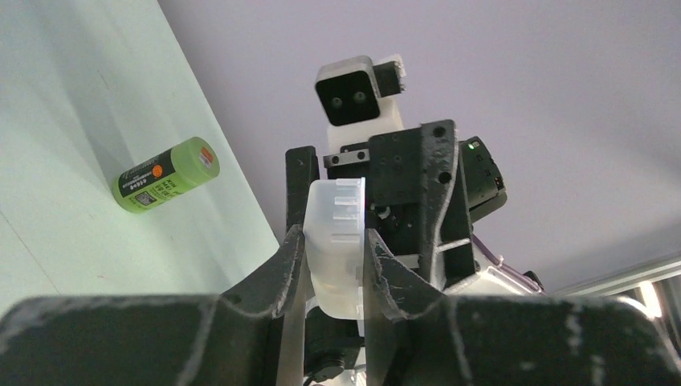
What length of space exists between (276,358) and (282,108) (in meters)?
0.712

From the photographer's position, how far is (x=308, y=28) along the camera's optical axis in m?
0.694

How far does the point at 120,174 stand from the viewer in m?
0.395

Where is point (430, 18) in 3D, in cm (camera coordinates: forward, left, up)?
(66.4, -17.0, 33.7)

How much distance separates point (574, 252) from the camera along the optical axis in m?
0.732

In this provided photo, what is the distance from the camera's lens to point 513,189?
71.0 cm

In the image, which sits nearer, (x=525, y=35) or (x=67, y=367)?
(x=67, y=367)

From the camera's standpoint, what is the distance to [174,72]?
1.965 feet

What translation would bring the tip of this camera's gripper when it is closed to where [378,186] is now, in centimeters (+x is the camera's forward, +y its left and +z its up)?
(8.6, -2.6, 2.3)

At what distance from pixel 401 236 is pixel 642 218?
2.409ft

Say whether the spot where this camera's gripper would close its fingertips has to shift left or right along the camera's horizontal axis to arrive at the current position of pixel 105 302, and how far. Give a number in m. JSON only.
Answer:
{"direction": "left", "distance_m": 0.022}

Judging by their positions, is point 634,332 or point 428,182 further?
point 428,182

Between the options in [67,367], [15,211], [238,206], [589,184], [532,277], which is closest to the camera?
[67,367]

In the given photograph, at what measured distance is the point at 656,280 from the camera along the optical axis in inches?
27.41

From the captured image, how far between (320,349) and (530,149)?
0.559 metres

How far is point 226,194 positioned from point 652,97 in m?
0.805

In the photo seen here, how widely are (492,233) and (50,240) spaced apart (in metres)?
0.730

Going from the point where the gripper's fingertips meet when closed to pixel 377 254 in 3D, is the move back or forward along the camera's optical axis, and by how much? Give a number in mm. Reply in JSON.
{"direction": "back", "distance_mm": 39}

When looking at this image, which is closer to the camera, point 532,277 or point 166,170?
point 166,170

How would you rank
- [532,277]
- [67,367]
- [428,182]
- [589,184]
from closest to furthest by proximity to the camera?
[67,367] → [428,182] → [532,277] → [589,184]

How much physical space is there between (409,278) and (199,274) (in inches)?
16.91

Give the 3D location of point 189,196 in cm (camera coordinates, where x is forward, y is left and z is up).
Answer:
(50.3, 22.4, -0.5)

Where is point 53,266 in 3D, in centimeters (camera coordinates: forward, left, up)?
(28.8, 24.4, -6.2)

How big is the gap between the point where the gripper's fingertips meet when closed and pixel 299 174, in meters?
0.100

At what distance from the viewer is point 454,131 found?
0.213 meters

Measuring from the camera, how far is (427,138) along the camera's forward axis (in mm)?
217

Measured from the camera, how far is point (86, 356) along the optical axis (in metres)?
0.031
